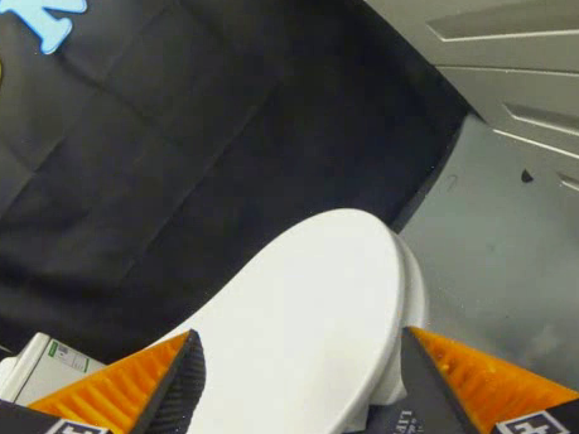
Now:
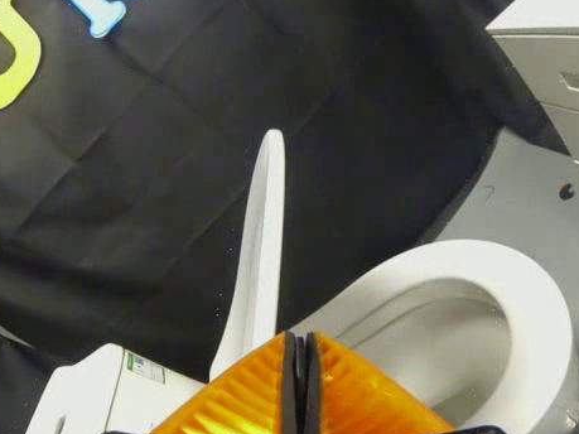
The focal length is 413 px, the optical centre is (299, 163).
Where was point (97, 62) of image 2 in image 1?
[50, 77]
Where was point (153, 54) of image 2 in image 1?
[98, 66]
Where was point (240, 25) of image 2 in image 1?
[179, 31]
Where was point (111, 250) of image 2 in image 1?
[72, 255]
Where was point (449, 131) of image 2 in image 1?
[405, 122]
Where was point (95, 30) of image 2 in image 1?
[46, 47]
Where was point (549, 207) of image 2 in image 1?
[510, 192]
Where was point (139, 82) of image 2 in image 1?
[87, 93]
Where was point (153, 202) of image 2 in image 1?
[107, 207]
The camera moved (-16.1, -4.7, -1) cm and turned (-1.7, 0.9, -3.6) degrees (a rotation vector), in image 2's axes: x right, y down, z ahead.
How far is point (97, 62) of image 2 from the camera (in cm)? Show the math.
Match in image 1: (50, 77)
Lens distortion: too large to triangulate
Depth ≈ 96.8 cm
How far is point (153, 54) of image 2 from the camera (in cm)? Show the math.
Match in image 1: (98, 66)
Lens distortion: too large to triangulate
Depth ≈ 100.4 cm
